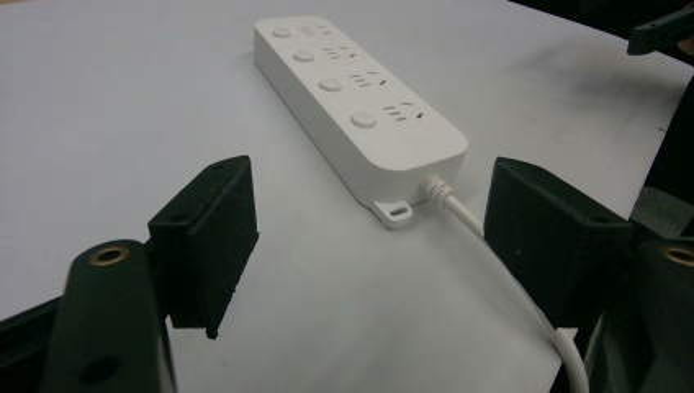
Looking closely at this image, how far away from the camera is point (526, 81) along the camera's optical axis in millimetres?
346

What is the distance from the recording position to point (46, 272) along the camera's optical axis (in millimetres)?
151

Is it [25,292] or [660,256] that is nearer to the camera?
[660,256]

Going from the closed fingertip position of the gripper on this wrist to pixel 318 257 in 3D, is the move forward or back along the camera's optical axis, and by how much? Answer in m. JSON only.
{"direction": "forward", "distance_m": 0.066}

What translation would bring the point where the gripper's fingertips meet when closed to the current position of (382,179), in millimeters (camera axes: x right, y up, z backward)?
(13, 4, -75)

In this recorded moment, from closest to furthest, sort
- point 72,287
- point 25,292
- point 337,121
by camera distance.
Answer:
point 72,287
point 25,292
point 337,121

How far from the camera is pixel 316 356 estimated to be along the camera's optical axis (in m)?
0.140

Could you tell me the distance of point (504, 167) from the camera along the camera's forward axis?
0.100 meters

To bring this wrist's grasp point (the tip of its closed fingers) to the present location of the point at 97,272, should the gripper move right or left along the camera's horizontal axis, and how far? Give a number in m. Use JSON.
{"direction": "left", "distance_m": 0.052}

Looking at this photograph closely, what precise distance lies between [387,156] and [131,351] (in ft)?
0.494

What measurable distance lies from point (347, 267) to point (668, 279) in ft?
0.409

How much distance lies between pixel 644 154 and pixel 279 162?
0.921 ft

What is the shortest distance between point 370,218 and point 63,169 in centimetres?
17.2

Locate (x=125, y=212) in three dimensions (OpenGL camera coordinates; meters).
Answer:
(-0.112, -0.008, -0.179)

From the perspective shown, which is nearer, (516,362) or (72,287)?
(72,287)

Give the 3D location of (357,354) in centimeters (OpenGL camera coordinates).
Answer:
(0.4, -6.3, -14.3)

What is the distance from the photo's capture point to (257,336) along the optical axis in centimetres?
14.3

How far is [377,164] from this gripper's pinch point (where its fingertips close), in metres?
0.073

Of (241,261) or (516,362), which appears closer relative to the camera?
(241,261)

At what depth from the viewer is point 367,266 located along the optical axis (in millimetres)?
173

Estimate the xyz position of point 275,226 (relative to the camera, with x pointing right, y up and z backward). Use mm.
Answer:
(-37, -15, -183)

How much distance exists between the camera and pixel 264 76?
28.9 centimetres

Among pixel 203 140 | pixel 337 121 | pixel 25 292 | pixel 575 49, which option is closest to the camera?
pixel 25 292

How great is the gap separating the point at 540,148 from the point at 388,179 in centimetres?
15.2

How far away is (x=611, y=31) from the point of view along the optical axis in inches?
19.76

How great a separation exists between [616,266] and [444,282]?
102 mm

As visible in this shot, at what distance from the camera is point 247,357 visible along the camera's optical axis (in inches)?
5.38
